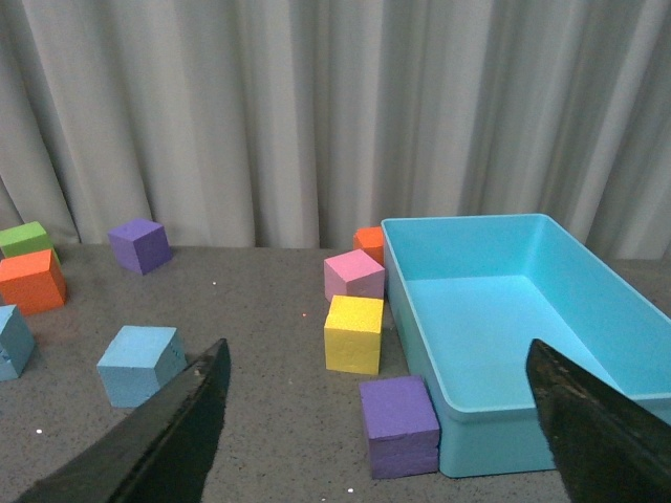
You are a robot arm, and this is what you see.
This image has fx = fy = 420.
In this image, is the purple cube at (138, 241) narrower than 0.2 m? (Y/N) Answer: Y
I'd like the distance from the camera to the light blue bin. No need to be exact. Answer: 0.61 m
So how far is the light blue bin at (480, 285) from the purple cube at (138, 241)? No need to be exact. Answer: 0.52 m
